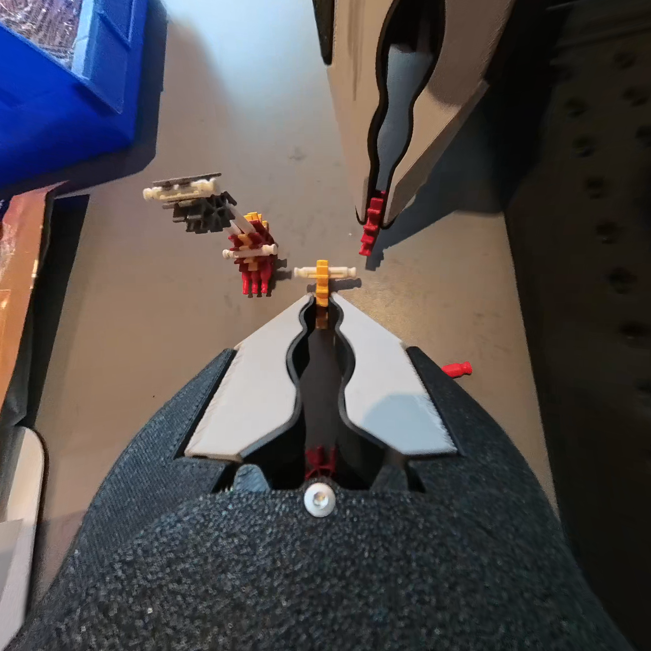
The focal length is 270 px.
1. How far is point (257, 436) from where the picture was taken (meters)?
0.067 meters
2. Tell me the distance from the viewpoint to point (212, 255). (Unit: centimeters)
18.5 centimeters
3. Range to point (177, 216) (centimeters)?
11.6 centimeters
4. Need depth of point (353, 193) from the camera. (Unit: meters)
0.138 meters
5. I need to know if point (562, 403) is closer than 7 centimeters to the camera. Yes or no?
no
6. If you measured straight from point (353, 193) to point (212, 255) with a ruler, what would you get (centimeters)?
10.5 centimeters
